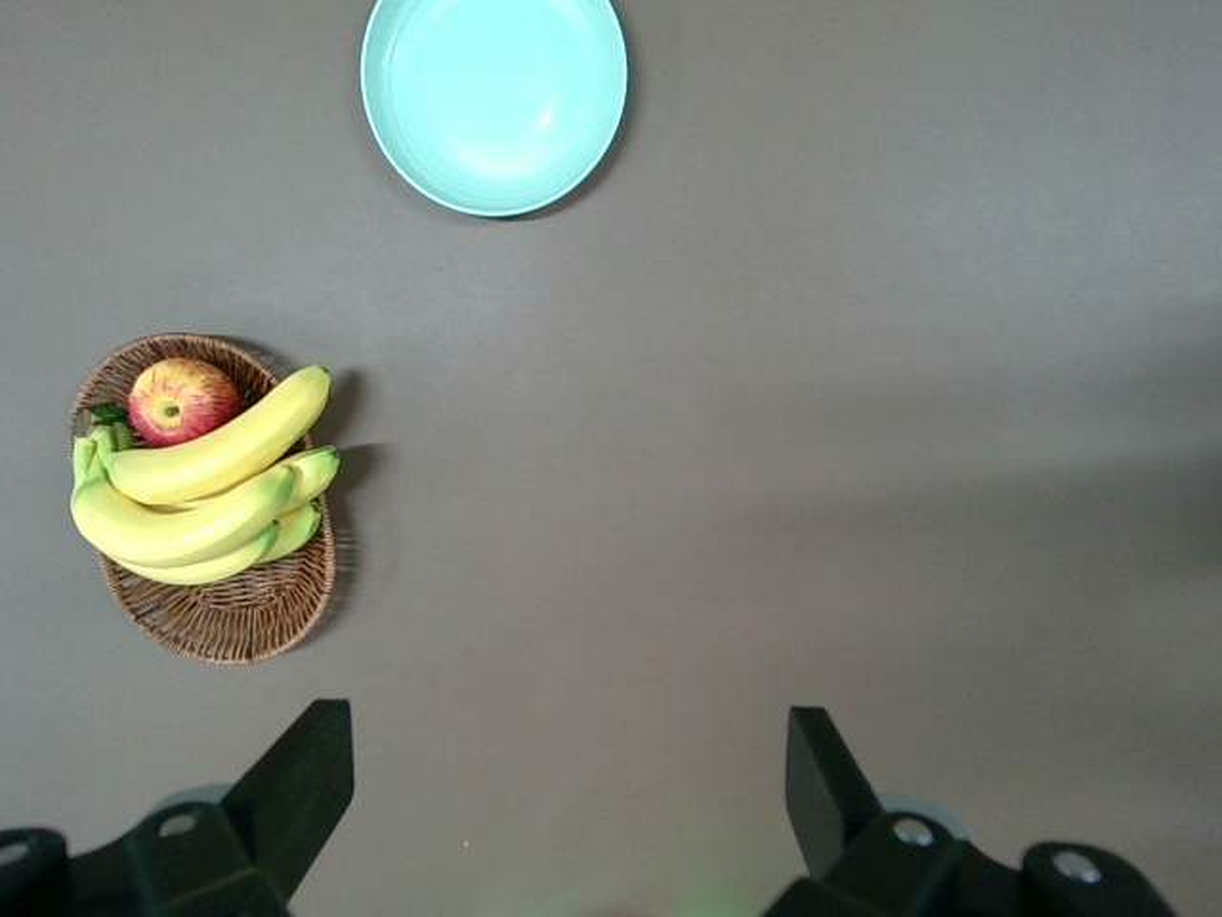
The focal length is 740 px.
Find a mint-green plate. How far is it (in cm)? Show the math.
Pixel: (493, 96)
Edges: (365, 107), (623, 107)
Span in pixels = 623 - 365 = 258 px
True span ≈ 19.4 cm
Depth = focal length × true span / span in pixels = 740 × 19.4 / 258 = 55.6 cm
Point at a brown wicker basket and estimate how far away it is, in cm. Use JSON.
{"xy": [249, 616], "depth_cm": 64.4}
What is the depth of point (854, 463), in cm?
60.6
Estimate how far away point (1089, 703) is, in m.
0.63
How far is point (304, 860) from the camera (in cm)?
12.6
